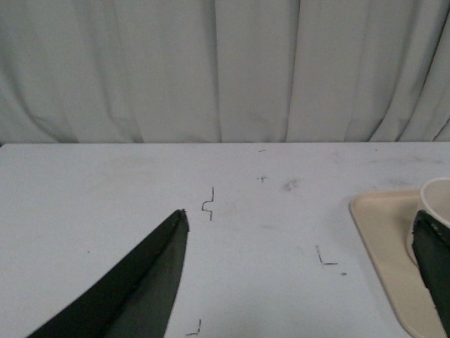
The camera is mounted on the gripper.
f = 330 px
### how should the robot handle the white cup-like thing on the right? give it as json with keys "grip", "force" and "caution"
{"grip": "close the fingers around its sides", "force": "gentle", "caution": "keep it level in case there's something inside"}

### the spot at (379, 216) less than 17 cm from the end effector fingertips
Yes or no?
No.

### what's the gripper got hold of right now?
it doesn't look like it's holding anything.

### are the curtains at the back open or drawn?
drawn shut

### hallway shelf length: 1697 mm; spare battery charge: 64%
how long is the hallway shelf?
the hallway shelf is 1697 mm long.

